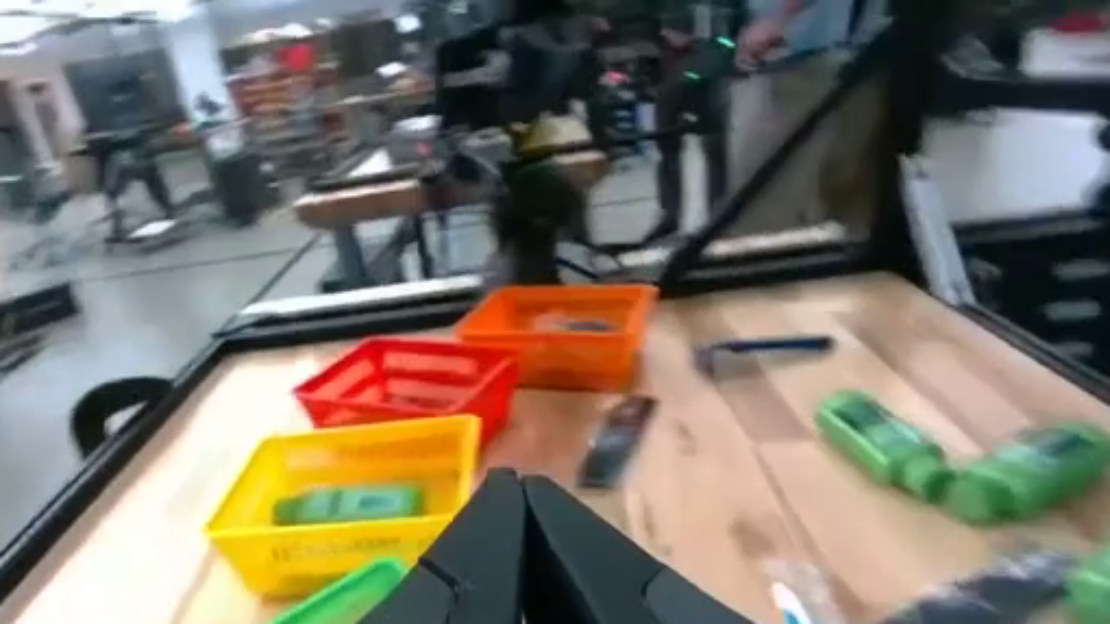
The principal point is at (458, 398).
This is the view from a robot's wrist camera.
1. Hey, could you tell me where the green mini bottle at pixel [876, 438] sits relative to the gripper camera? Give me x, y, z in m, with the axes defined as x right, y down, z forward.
[0.295, 0.027, 0.494]
